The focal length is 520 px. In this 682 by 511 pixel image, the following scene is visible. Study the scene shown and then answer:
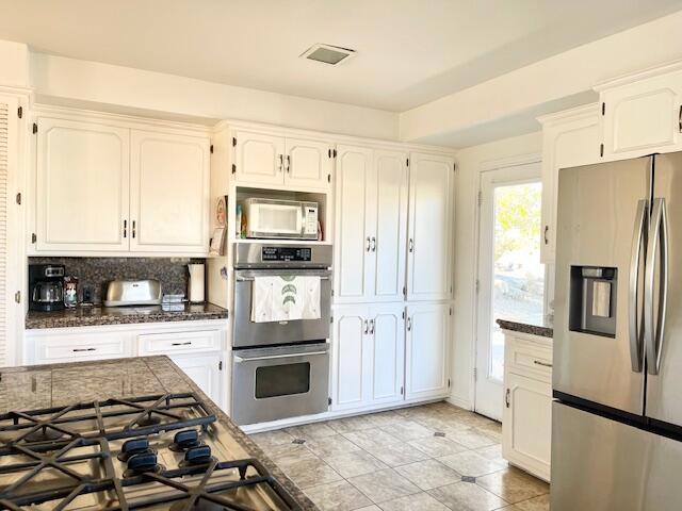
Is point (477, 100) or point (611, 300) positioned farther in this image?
point (477, 100)

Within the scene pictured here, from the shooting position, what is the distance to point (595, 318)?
90.1 inches

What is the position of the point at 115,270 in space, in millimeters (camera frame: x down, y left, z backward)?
(110, 1604, -3693)

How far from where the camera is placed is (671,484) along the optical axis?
1.96 meters

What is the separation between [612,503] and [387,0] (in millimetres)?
2368

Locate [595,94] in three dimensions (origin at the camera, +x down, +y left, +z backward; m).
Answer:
(-0.86, -1.36, -2.77)

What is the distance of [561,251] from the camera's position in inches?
94.9

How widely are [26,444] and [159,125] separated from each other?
9.26 feet

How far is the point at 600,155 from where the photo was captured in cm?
257

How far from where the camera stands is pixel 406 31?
104 inches

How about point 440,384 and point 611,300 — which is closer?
point 611,300

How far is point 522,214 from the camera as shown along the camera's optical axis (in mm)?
3854

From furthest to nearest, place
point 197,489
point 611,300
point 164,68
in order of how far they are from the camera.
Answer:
point 164,68, point 611,300, point 197,489

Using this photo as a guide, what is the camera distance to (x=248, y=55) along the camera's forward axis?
9.98ft

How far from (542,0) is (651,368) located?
5.28 ft

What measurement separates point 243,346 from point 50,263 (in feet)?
4.66

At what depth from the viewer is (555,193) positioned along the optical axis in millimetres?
3008

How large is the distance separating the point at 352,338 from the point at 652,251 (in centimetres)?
235

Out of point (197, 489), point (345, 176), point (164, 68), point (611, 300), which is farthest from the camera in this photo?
point (345, 176)

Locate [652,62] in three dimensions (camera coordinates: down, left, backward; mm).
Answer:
(-921, -1485, -2473)

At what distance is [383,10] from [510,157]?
6.24 feet

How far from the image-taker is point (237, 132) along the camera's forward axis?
11.5ft

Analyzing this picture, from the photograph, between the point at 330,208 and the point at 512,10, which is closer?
the point at 512,10
